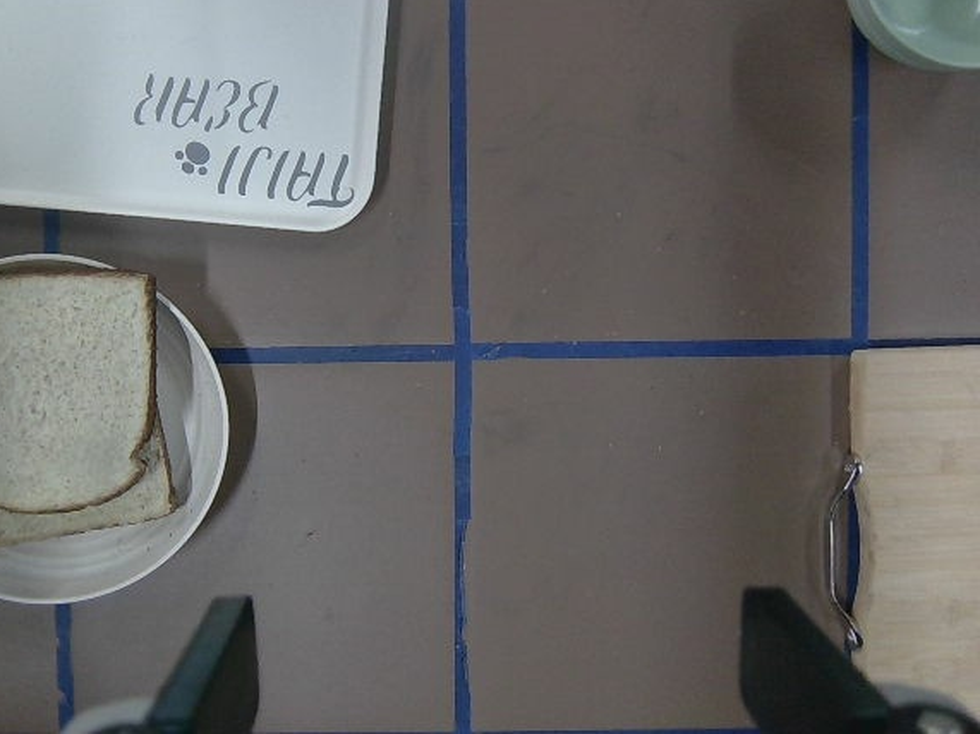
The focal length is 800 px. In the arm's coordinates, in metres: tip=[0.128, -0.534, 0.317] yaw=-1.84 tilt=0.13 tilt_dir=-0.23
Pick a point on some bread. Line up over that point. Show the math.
Bread: pixel (50, 352)
Where the gripper would land: (459, 427)
Gap right in the image: about -0.221 m
Gap up in the image: about 0.051 m
Image right, in the arm's axes = (cos(yaw), sin(yaw)) = (cos(-1.84), sin(-1.84)) = (-0.266, -0.964)
Image up, in the arm's axes = (-sin(yaw), cos(yaw)) = (0.964, -0.266)
Move = gap right * image right + gap up * image up = -0.221 * (-0.266, -0.964) + 0.051 * (0.964, -0.266) = (0.108, 0.199) m
Goal = tip + move = (0.128, -0.534) + (0.108, 0.199) = (0.236, -0.335) m
Length of the move = sqrt(0.108^2 + 0.199^2) = 0.226 m
Lined up before the move (within 0.02 m)? 0.226 >= 0.02, so no
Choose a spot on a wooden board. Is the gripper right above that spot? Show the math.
Wooden board: pixel (913, 395)
Where the gripper would land: (459, 427)
Gap right in the image: about 0.262 m
Gap up in the image: about 0.015 m
Image right, in the arm's axes = (cos(yaw), sin(yaw)) = (cos(-1.84), sin(-1.84)) = (-0.266, -0.964)
Image up, in the arm's axes = (-sin(yaw), cos(yaw)) = (0.964, -0.266)
Move = gap right * image right + gap up * image up = 0.262 * (-0.266, -0.964) + 0.015 * (0.964, -0.266) = (-0.055, -0.257) m
Goal = tip + move = (0.128, -0.534) + (-0.055, -0.257) = (0.073, -0.791) m
Length of the move = sqrt((-0.055)^2 + (-0.257)^2) = 0.263 m
Lined up (within 0.02 m)? 0.263 >= 0.02, so no
